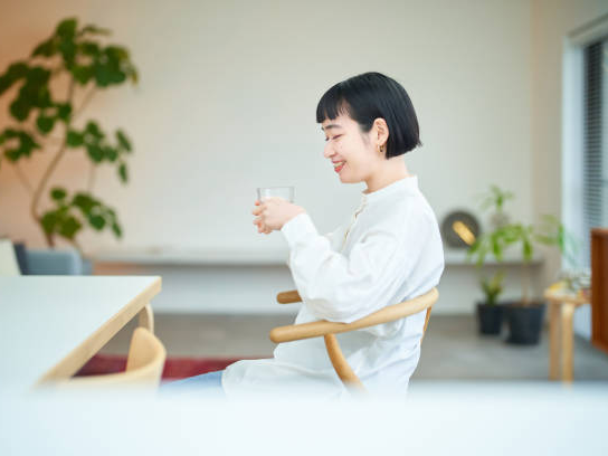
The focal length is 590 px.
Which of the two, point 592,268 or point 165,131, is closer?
point 592,268

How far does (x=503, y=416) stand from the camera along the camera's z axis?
0.56 m

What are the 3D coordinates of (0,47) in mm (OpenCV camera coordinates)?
(-2363, -1406, 4545)

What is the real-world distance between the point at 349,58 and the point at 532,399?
3.44 ft

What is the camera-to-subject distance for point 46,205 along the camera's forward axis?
4.55 meters

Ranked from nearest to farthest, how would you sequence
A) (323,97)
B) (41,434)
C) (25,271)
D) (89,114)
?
(41,434) < (323,97) < (25,271) < (89,114)

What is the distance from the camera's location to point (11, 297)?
1196mm

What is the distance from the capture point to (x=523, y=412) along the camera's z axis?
0.56m

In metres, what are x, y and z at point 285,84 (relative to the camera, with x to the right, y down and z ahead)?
(-0.13, -1.01, 4.11)

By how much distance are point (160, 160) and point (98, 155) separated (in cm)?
60

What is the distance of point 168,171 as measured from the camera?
4.46 metres

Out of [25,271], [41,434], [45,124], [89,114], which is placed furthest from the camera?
[89,114]

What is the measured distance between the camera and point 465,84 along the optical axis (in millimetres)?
3903

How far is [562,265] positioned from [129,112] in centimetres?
330

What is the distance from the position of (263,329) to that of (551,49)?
2.68m

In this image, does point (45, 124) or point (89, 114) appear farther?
point (89, 114)

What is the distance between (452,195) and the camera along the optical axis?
430cm

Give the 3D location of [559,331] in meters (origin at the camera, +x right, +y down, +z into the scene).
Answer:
(1.29, 0.52, 2.98)

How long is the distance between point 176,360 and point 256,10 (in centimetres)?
267

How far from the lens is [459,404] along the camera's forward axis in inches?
22.3

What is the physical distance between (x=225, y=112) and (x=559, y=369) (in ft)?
9.35

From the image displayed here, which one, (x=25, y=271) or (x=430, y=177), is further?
(x=430, y=177)

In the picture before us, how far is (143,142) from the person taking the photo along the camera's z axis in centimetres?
447
